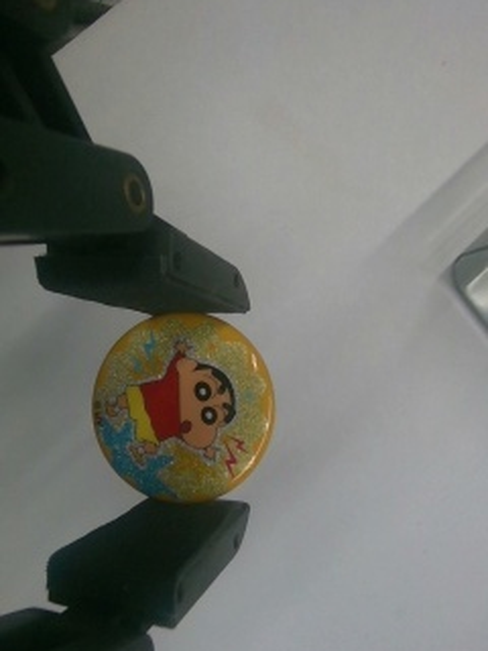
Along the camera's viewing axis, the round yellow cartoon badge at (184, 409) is 8 centimetres out.
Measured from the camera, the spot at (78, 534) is 16 centimetres away.
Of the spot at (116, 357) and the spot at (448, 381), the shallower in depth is the spot at (116, 357).
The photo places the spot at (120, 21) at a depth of 16 centimetres.
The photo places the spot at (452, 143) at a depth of 19 centimetres.
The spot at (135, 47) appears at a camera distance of 16 centimetres.
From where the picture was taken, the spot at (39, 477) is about 15 centimetres away.
